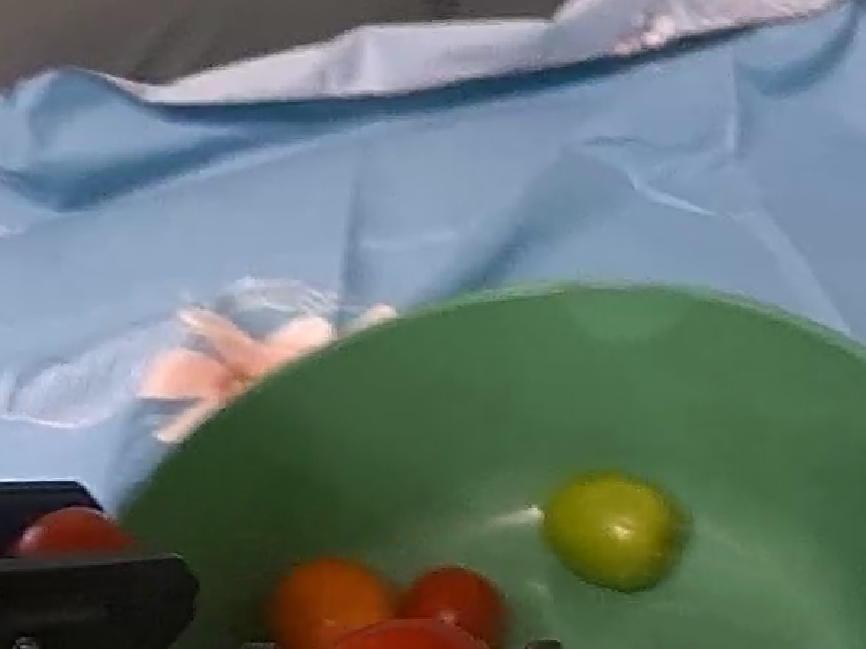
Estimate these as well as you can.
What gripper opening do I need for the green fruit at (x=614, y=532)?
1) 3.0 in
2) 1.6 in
2
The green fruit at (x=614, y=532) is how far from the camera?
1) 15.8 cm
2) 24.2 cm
2
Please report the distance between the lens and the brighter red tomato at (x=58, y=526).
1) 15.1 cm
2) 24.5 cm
1
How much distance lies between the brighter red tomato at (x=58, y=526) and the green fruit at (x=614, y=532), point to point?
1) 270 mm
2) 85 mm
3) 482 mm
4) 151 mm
4
